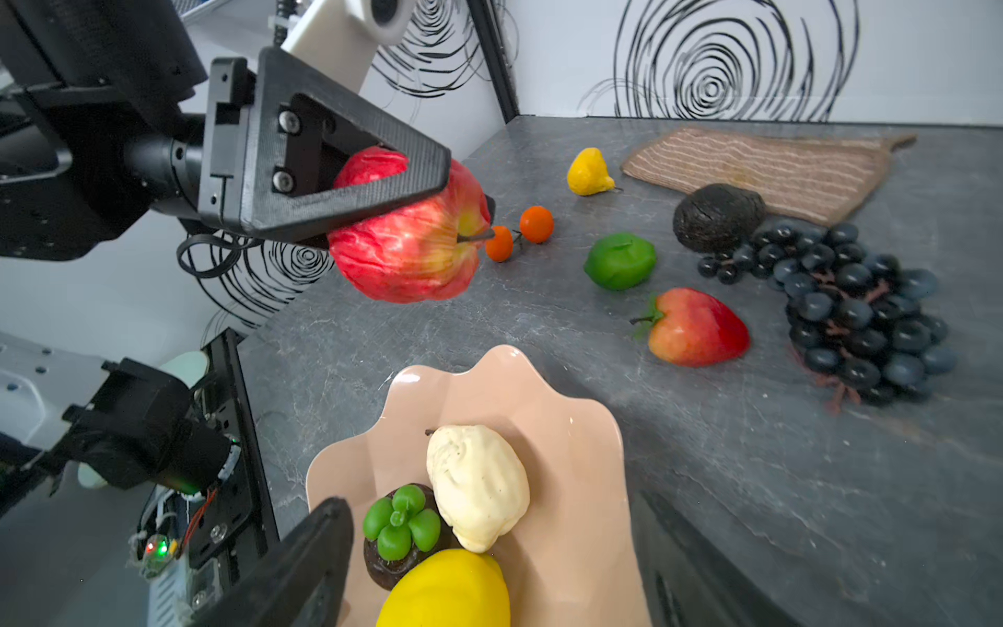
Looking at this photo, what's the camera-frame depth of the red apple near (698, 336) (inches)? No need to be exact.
10 inches

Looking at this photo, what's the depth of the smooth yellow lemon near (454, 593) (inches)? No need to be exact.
8 inches

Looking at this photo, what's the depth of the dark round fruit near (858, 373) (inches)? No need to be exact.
9 inches

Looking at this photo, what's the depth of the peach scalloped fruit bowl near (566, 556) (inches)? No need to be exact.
9 inches

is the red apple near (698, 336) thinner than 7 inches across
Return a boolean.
True

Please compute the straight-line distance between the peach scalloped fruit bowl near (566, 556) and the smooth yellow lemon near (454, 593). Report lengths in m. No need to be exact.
0.07 meters

